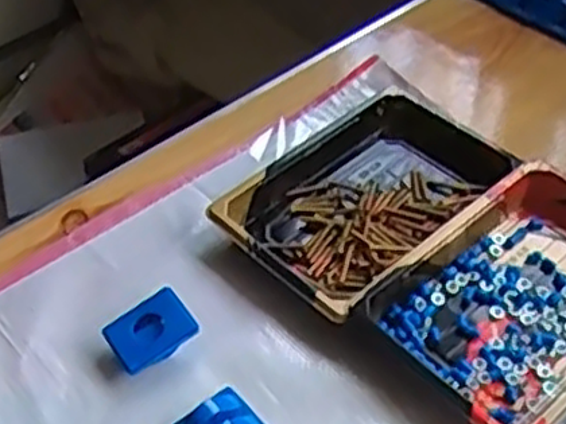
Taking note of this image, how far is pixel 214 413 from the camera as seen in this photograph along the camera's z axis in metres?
0.425

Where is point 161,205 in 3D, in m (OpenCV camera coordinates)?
(-0.076, -0.004, 0.538)

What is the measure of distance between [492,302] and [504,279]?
18 mm

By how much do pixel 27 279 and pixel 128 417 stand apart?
0.114 meters

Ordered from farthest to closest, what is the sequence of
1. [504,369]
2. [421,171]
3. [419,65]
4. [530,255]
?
1. [419,65]
2. [421,171]
3. [530,255]
4. [504,369]

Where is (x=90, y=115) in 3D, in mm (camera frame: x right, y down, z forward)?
(-280, -142, 1255)

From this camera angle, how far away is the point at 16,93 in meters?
1.258

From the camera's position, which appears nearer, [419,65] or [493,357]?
[493,357]

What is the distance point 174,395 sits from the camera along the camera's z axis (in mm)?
445

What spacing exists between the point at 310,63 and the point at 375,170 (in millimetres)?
118

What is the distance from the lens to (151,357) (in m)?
0.451

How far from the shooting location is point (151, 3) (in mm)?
1334

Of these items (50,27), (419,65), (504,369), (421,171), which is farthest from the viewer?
(50,27)

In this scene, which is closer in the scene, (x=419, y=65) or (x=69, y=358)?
(x=69, y=358)

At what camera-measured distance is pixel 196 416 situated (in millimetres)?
425

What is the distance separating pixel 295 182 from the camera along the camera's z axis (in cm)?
54.5

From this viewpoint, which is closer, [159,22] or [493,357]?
[493,357]

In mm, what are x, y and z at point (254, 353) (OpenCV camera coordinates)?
(-15, 75, 462)

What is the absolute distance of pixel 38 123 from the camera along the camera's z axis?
4.057 ft

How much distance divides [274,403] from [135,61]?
0.907 metres

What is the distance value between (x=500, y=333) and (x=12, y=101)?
3.143ft

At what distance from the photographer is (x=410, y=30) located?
2.190 ft

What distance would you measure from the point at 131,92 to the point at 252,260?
31.92 inches
